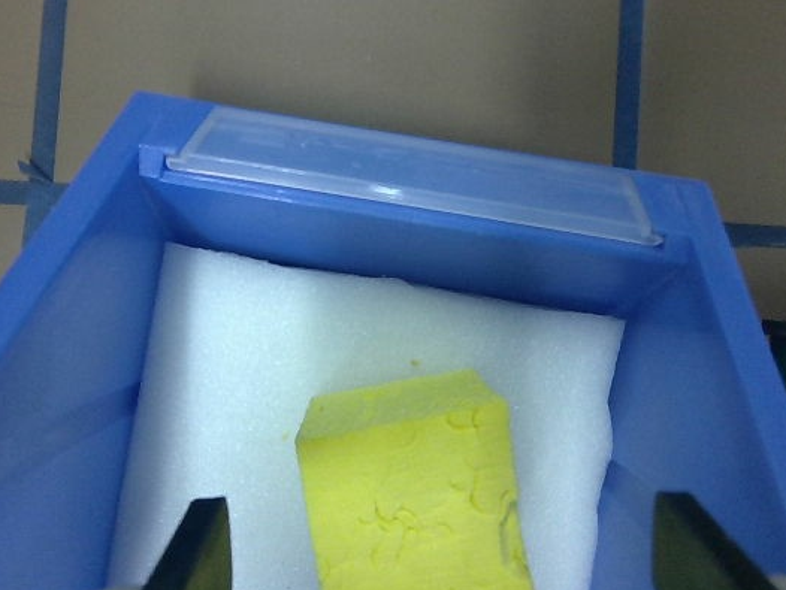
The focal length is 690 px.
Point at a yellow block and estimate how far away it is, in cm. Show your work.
Position in the image: (405, 460)
Endpoints: (310, 521), (515, 492)
Size in the image = √((515 − 310)² + (521 − 492)²) = 207 px
True size ≈ 5.7 cm
Distance = focal length × true size ÷ size in the image = 690 × 5.7 ÷ 207 = 19.0 cm
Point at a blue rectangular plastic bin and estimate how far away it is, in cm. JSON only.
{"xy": [14, 438], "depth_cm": 17.1}
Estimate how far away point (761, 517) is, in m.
0.160
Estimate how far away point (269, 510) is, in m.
0.246
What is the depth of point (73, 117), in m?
0.285
